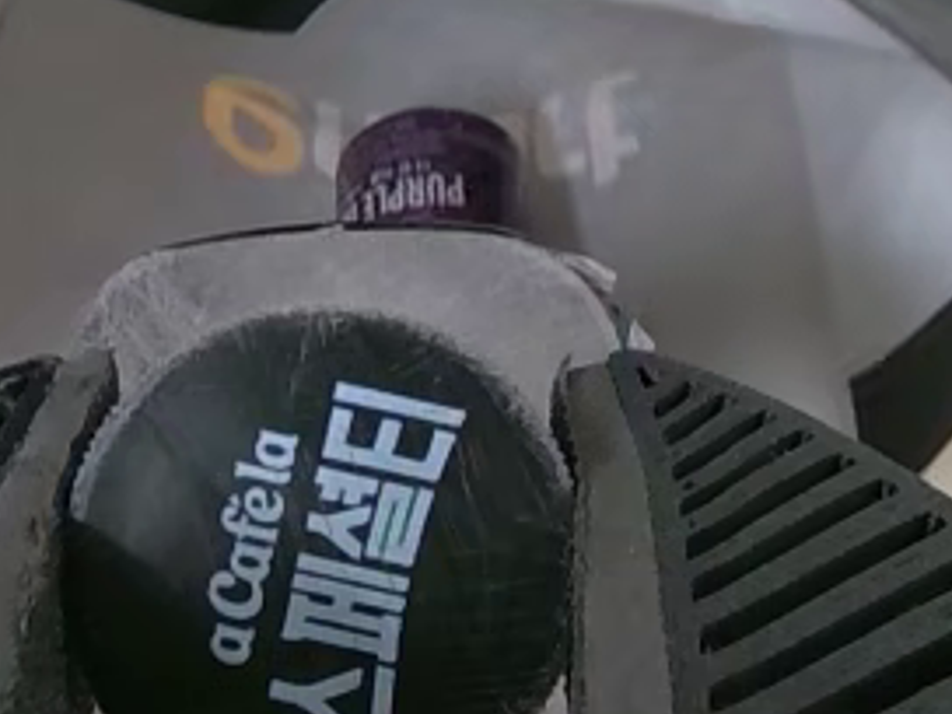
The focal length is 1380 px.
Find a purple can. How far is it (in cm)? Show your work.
Location: (421, 166)
Opposite edges: (341, 167), (516, 167)
Apparent size = 516 − 341 = 175 px
Real size ≈ 5.0 cm
Distance from the camera = focal length × real size ÷ apparent size = 1380 × 5.0 ÷ 175 = 39.4 cm
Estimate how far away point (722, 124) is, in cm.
40.9
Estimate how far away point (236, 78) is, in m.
0.437
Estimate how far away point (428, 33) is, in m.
0.452
